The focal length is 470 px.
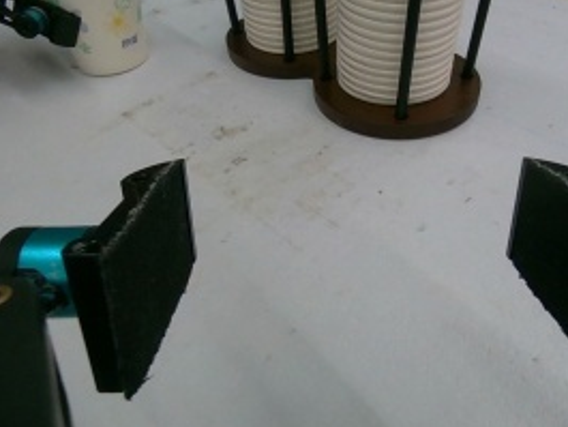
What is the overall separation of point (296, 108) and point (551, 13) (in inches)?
9.74

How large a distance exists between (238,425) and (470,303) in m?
0.10

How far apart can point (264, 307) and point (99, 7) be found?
0.811 ft

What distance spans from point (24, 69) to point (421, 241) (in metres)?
0.34

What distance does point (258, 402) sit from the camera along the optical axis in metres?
0.17

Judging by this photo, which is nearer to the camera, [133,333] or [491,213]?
[133,333]

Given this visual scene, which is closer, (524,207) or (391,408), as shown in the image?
(524,207)

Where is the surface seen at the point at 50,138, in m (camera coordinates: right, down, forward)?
(-0.147, -0.047, 0.303)

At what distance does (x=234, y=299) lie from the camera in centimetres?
20.2

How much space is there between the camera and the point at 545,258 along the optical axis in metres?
0.09

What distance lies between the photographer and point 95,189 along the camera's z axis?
262 mm

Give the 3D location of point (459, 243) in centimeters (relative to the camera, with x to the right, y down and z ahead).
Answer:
(8.2, 1.4, 21.1)

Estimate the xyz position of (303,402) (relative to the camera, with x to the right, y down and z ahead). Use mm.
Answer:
(7, 68, 167)

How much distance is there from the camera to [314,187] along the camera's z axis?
0.25 m

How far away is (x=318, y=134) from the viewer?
281 mm

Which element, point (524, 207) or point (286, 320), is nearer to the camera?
point (524, 207)

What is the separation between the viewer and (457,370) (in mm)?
169

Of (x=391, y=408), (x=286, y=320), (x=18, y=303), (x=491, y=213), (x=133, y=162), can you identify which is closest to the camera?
(x=18, y=303)

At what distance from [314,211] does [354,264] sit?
0.130 ft

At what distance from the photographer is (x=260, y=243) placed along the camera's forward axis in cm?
22.3

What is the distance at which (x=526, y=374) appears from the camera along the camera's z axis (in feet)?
0.54

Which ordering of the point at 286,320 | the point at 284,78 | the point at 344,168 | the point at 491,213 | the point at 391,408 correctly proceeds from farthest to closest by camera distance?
the point at 284,78 → the point at 344,168 → the point at 491,213 → the point at 286,320 → the point at 391,408

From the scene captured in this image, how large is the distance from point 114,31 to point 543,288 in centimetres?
33.1
